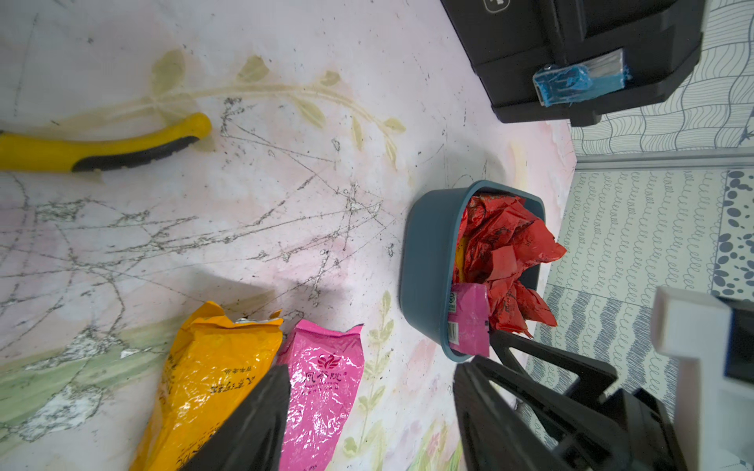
Input: Which way is the pink packet at x=469, y=306 from the fingertips, left or right, and how far? In cm, please.
Output: 8.2 cm to the right, roughly.
Input: Robot self-check: advance 7 cm in gripper direction; still short of the yellow packet at x=221, y=357? Write 1 for yes and 0 for no.
Output: 0
Input: How far in front of the tool tip does the pink packet at x=469, y=306 sit along the gripper's pointing direction, ignoring sideways offset? In cm, please.
Output: That'd be 10.7 cm.
Input: Is the closest approach of the TCP's axis to the yellow packet at x=221, y=357 within 4 cm? Write 1 for yes and 0 for no.
Output: 0
